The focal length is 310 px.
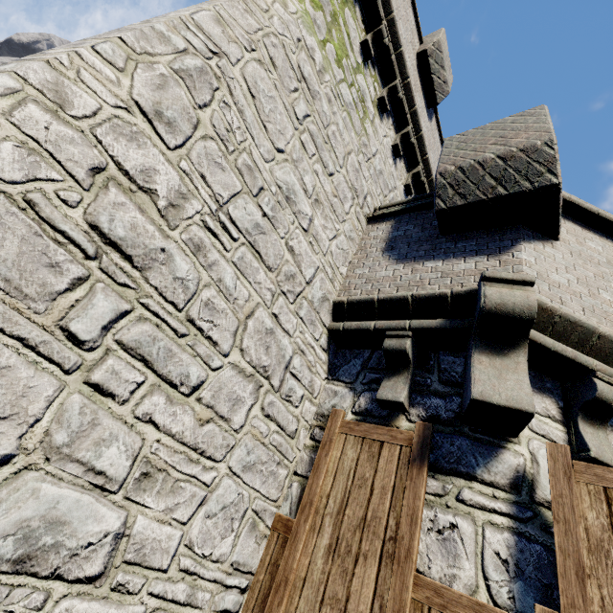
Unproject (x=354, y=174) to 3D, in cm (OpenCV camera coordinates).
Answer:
(84, -228, 532)

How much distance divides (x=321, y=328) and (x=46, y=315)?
2.95 metres

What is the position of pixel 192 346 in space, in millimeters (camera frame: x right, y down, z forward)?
(-946, 331, 2555)

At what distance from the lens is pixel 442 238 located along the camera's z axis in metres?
4.43

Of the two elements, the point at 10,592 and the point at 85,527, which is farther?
the point at 85,527

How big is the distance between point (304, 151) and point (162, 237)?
2.51m

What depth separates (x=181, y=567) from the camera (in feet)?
7.75

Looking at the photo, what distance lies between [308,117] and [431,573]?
16.8 ft

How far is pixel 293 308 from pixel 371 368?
130cm

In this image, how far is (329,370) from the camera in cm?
427

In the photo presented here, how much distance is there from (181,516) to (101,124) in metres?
2.91

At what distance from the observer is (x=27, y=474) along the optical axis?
1.68 m

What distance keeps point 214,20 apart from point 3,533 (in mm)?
4392

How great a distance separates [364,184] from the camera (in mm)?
5629

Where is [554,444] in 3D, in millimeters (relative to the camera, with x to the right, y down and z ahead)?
(2050, 1146, 2537)

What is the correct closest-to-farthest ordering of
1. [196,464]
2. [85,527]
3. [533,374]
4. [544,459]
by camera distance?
1. [85,527]
2. [196,464]
3. [544,459]
4. [533,374]

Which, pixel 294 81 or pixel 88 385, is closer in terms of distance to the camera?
pixel 88 385

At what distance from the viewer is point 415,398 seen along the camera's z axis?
135 inches

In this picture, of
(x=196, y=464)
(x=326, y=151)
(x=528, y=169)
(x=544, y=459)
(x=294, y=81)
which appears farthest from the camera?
(x=326, y=151)

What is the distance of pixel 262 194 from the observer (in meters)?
3.36

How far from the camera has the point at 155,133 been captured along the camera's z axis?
239cm

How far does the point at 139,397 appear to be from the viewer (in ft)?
7.16

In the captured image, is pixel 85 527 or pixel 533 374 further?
pixel 533 374
